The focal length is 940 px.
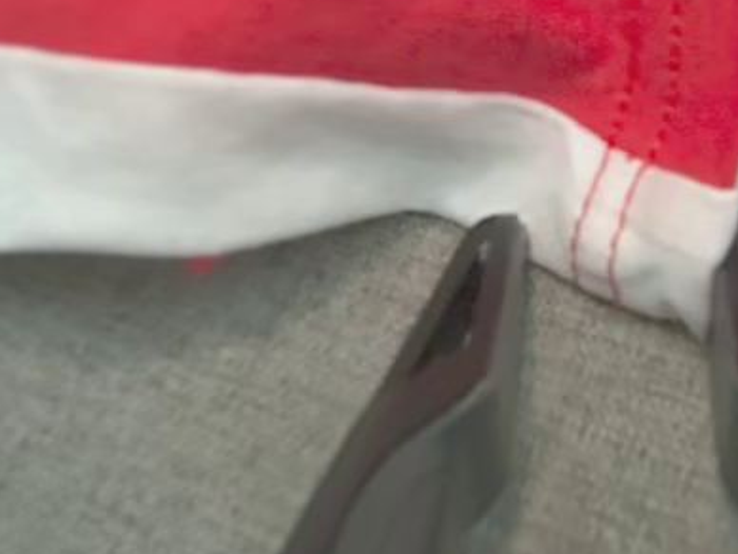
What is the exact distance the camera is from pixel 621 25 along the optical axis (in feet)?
0.28

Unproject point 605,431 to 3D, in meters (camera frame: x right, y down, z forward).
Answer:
(0.023, 0.015, 0.092)

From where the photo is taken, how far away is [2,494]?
113 mm

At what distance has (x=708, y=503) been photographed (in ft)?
0.29

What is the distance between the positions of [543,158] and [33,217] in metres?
0.05

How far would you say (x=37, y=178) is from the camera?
98mm

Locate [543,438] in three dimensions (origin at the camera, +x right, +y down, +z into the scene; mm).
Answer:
(17, 16, 94)

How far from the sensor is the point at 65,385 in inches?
4.53

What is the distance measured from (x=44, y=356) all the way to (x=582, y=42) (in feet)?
0.23

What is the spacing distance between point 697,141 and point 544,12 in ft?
0.06

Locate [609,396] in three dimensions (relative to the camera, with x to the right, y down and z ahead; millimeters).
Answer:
(24, 12, 93)

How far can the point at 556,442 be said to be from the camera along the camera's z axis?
0.09 meters

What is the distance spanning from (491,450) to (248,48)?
1.69 inches

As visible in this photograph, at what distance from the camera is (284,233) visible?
101 mm

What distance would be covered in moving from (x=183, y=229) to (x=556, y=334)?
0.04m

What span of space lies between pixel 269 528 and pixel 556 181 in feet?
0.15

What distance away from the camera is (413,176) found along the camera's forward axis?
0.327 ft

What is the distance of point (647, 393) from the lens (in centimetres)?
9.2
